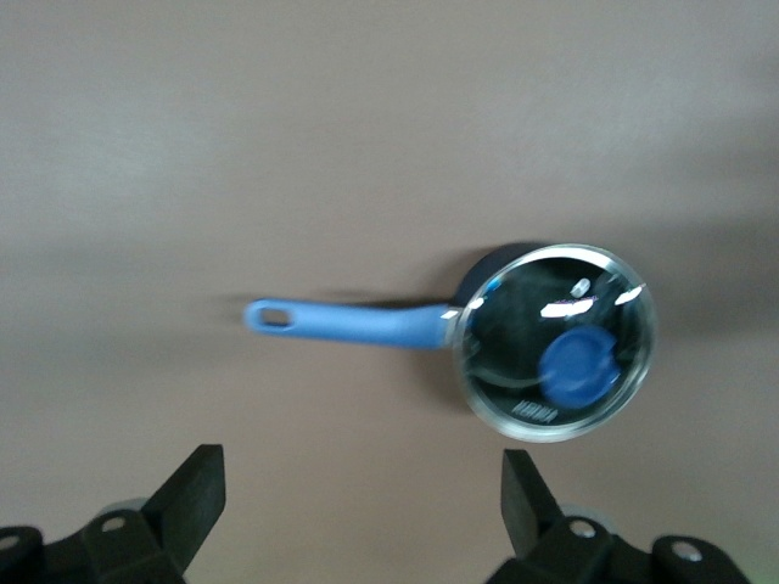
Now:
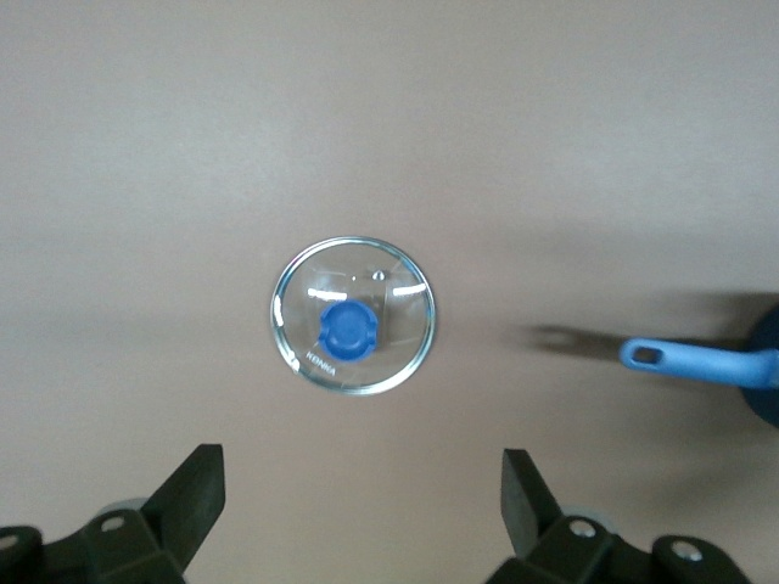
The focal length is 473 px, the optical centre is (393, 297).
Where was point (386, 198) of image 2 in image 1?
[34, 162]
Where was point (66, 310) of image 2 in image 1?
out of view
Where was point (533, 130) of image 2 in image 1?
[185, 78]
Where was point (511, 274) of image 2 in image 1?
[190, 239]
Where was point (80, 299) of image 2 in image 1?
out of view
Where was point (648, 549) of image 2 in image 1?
on the gripper
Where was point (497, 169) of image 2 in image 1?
[152, 124]
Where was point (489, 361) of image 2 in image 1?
[183, 337]
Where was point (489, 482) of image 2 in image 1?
hidden
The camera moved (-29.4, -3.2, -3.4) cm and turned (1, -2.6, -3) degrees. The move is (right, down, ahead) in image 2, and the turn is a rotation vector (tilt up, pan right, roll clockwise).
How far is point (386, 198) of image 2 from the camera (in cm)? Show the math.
Same point in image 1: (34, 162)
Lens distortion: small
With the camera's turn undone = (34, 162) rotated by (-1, 2.6, 3) degrees = (75, 158)
Shift in x = 75 - 386 = -311 px
Pixels from centre = 75 - 393 = -318 px
Depth = (focal length * move right - pixels from centre * move ahead) / shift = (473 * (-29.4) - (-318) * (-3.4)) / (-311) = (-13906.2 - 1081.2) / (-311) = -14987.4 / (-311) = 48.2 cm
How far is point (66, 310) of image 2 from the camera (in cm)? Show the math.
Same point in image 1: out of view, so can't triangulate
Depth ≈ 50.4 cm
